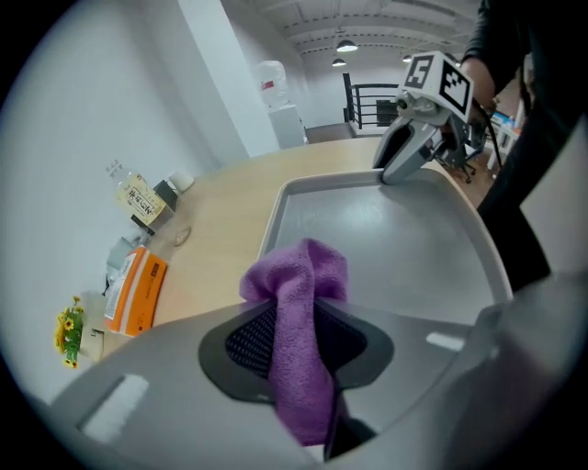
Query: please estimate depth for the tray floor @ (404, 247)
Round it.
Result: It's 12 centimetres away.
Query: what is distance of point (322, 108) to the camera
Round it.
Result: Point (322, 108) sits about 294 centimetres away.
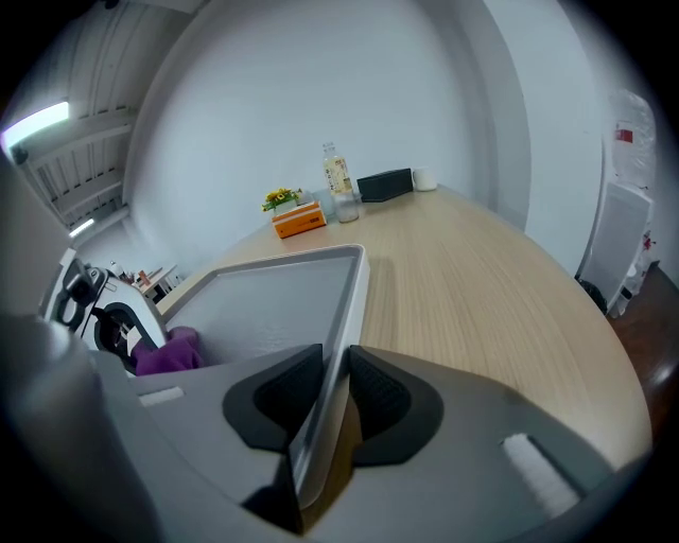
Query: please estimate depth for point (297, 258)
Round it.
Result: It's 23 centimetres away.
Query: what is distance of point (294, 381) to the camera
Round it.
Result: Point (294, 381) sits about 7 centimetres away.
